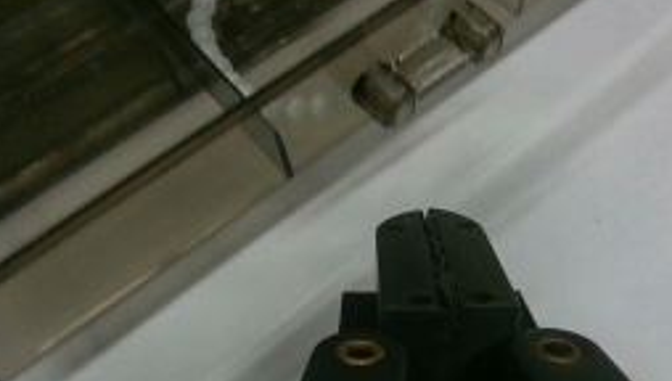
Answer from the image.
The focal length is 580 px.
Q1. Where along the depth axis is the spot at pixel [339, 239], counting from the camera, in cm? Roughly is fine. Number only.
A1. 16

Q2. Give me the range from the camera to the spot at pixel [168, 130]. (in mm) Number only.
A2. 186

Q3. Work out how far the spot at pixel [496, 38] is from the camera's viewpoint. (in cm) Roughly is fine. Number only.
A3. 12

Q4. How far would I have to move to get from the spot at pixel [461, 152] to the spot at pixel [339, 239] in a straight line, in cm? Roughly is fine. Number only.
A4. 4

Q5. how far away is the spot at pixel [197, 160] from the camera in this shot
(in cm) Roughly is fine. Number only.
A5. 11

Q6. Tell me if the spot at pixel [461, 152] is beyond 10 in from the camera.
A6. No

